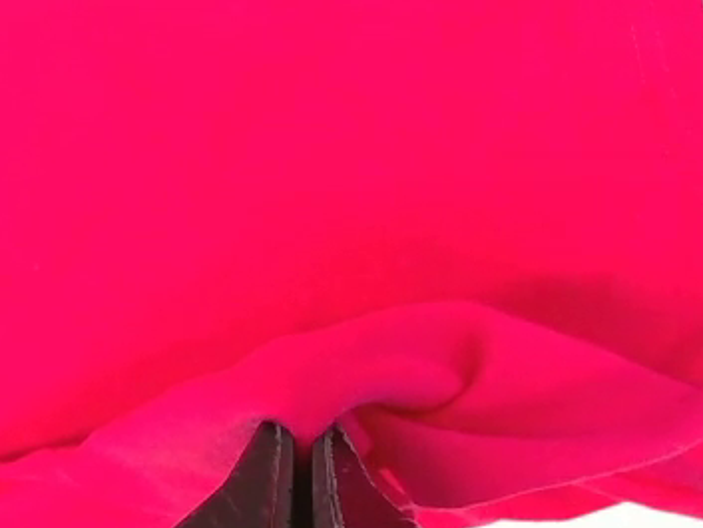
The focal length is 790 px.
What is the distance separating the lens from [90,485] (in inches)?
10.51

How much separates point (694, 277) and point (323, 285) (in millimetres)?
123

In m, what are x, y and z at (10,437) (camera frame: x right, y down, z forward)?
(-0.132, 0.067, 0.292)

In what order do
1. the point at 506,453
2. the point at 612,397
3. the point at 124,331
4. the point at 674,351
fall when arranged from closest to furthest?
the point at 506,453, the point at 612,397, the point at 674,351, the point at 124,331

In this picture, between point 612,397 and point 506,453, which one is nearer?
point 506,453

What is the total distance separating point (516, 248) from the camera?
27.0cm

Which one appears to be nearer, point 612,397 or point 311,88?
point 612,397

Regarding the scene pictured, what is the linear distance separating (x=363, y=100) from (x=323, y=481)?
0.184 metres

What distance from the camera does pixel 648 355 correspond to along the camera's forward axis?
26.4 cm

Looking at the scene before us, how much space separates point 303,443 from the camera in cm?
13.5

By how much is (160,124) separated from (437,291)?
113mm

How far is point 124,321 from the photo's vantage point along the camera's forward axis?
0.934 feet

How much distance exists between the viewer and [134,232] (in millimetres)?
282

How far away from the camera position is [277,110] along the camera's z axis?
0.274 meters

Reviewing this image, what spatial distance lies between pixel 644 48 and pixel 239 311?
15.9 cm

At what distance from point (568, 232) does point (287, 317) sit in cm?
10.0

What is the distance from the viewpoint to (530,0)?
264 millimetres

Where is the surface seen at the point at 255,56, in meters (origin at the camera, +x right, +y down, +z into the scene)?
(-0.033, -0.070, 0.274)

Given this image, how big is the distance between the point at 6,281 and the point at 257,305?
9.6 centimetres

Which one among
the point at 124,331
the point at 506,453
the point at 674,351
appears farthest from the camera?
the point at 124,331

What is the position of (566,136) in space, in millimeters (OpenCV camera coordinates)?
(71, -42, 268)

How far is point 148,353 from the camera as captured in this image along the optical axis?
11.22 inches

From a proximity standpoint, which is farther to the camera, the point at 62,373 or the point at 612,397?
the point at 62,373
